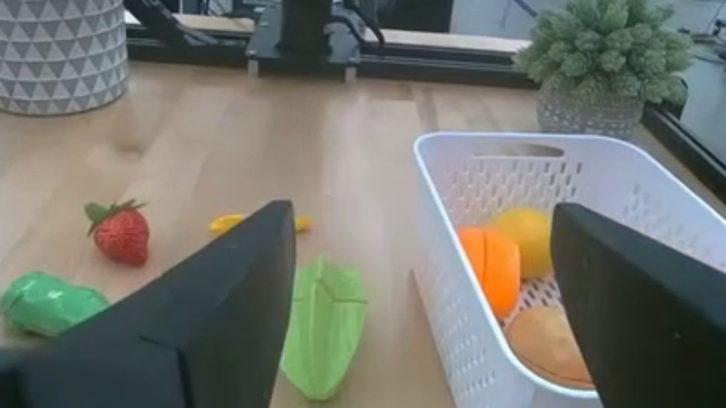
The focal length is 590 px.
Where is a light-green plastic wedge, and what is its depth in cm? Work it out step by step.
Position in the image: (329, 310)
Opposite edges: (313, 400), (335, 267)
Span in the image = √((335 - 313)² + (400 - 267)²) = 135 px
Real span ≈ 6.9 cm
Distance = focal length · real span / span in the image = 590 · 6.9 / 135 = 30.2 cm
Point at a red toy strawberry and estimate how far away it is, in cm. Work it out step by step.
Position in the image: (117, 232)
Opposite edges: (116, 204), (121, 264)
Span in the image = √((121 - 116)² + (264 - 204)²) = 60 px
Real span ≈ 3.6 cm
Distance = focal length · real span / span in the image = 590 · 3.6 / 60 = 35.4 cm
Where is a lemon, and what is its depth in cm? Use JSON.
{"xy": [524, 224], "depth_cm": 35.8}
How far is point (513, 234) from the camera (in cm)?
35.5
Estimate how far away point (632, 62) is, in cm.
49.4
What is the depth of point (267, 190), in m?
0.45
